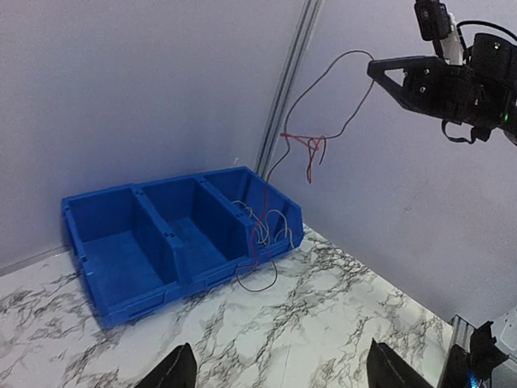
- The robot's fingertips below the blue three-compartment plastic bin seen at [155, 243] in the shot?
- Yes.
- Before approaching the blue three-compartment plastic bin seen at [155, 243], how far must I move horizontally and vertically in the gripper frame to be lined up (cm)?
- Left by 22.0 centimeters / down by 16.3 centimeters.
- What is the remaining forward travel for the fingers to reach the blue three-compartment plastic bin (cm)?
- Approx. 34.5 centimeters.
